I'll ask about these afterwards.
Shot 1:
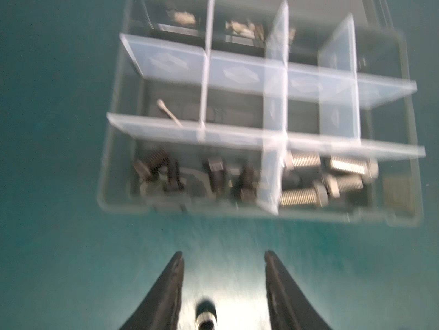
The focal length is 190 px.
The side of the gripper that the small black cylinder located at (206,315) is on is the left.
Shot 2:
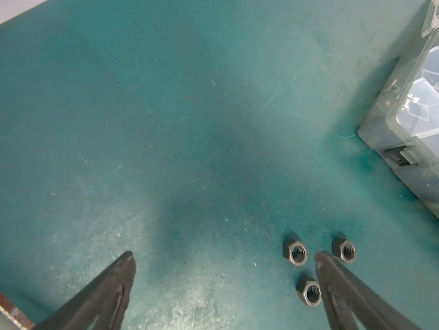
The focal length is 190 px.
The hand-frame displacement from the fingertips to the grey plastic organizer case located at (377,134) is 183 millimeters to the right, 15 millimeters up and 144 millimeters forward.
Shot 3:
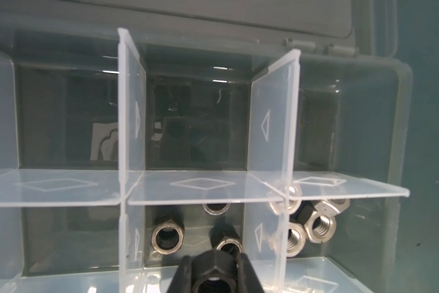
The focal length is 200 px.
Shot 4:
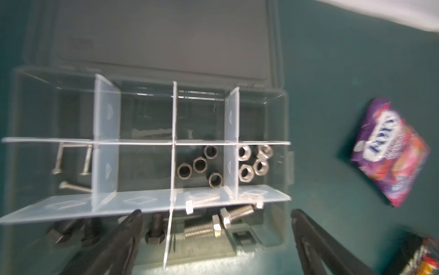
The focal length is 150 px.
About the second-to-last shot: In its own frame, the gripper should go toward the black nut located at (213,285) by 1 millimeter to the right and 3 millimeters down.
